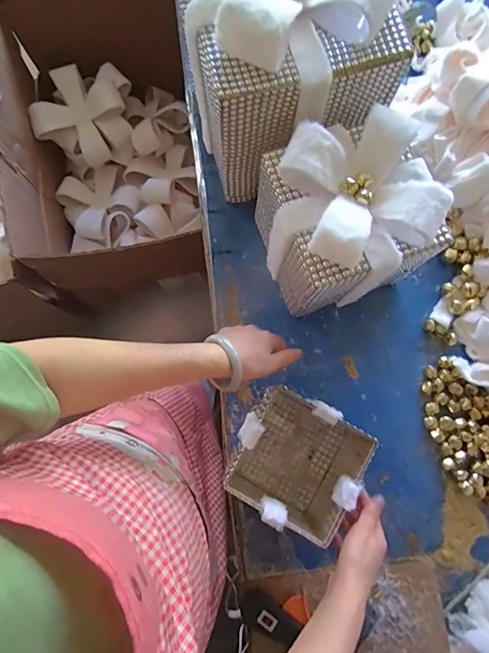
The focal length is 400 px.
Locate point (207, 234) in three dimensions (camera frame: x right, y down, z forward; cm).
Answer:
(-6.8, -17.0, 73.8)

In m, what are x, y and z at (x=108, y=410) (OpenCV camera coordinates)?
(-0.213, 0.131, 0.627)

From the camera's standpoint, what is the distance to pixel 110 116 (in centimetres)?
125.2

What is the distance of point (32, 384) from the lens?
0.35 meters

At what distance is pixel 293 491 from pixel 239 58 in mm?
652

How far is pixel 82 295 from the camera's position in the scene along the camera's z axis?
3.873 feet

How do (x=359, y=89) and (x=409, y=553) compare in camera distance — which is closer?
(x=359, y=89)

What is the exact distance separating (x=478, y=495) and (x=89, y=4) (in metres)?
1.53

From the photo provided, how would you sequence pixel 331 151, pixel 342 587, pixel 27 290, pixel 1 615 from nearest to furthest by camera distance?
1. pixel 1 615
2. pixel 342 587
3. pixel 331 151
4. pixel 27 290

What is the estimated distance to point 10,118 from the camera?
110.8 cm

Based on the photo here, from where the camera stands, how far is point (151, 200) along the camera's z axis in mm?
1289

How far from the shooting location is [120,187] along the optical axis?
1.35 meters

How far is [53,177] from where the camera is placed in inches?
51.09

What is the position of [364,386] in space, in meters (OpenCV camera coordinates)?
(0.215, 0.107, 0.716)

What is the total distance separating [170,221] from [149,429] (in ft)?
2.88

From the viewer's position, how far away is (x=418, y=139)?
74.1cm

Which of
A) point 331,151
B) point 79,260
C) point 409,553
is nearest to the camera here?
point 331,151

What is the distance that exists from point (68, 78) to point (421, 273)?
124.3 cm

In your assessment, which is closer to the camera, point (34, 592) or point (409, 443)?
point (34, 592)

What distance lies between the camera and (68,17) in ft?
3.81

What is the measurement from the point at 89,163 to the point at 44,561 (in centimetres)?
138.1

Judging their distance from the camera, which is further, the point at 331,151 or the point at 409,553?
the point at 409,553

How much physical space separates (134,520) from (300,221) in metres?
0.41
